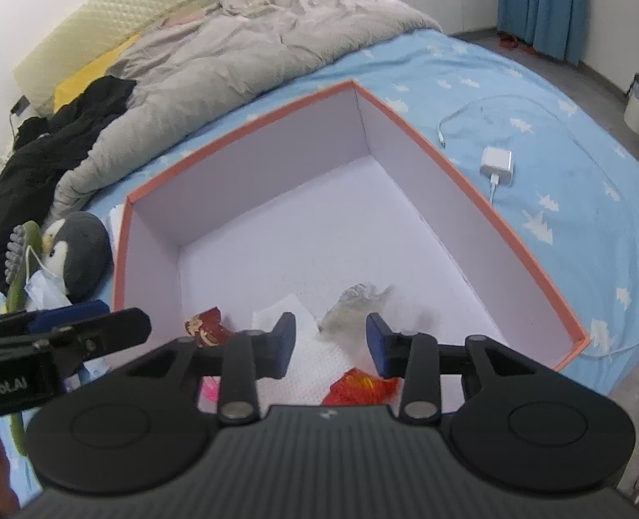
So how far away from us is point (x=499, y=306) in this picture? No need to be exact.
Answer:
Approximately 23 centimetres
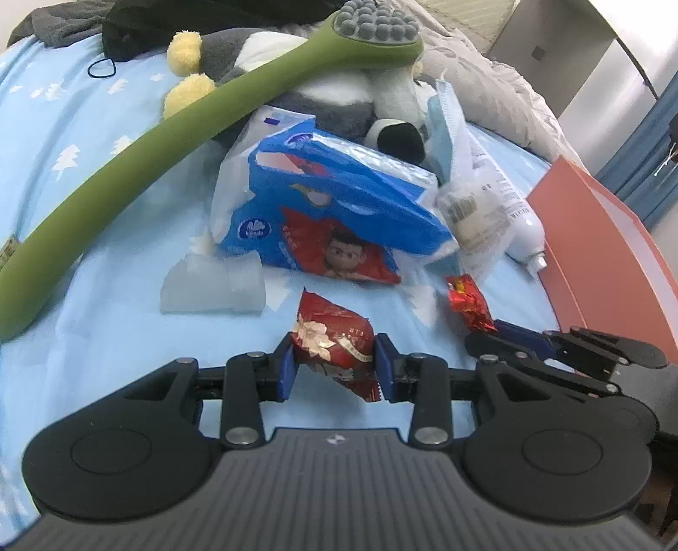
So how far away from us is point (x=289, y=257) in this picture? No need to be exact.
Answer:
Approximately 22 centimetres
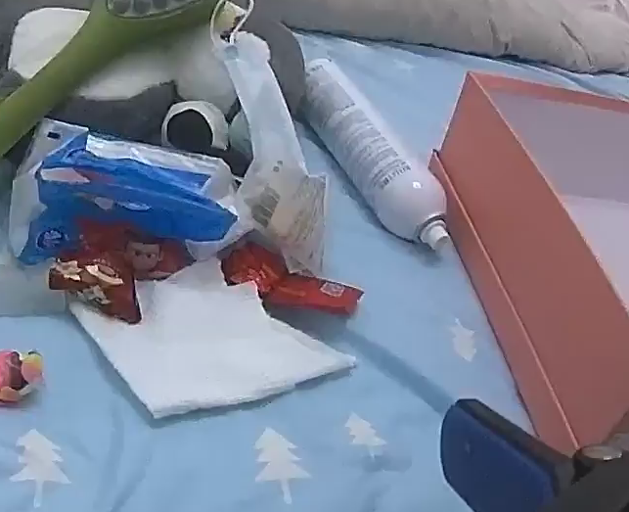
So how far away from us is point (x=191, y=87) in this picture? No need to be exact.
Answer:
Approximately 59 centimetres
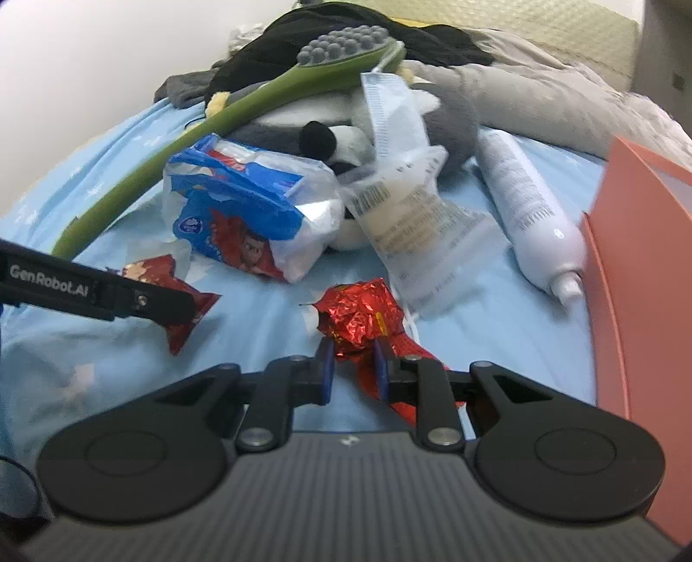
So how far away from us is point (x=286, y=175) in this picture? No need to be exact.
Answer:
Approximately 21 centimetres
